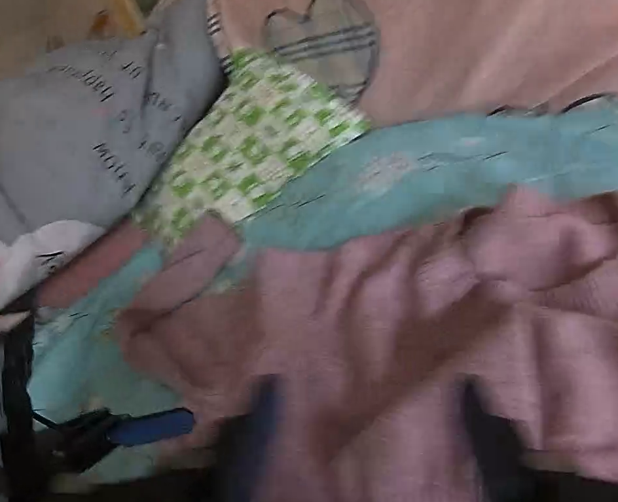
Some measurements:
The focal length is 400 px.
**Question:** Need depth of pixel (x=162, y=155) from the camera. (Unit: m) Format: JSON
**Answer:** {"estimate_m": 0.581}

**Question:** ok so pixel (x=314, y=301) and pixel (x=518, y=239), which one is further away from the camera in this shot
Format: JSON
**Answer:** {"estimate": "pixel (x=314, y=301)"}

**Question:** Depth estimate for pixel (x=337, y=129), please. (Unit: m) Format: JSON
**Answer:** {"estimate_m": 0.546}

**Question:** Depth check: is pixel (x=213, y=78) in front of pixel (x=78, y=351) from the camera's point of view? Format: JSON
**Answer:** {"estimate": false}

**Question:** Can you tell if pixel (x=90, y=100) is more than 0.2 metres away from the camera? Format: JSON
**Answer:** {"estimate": true}

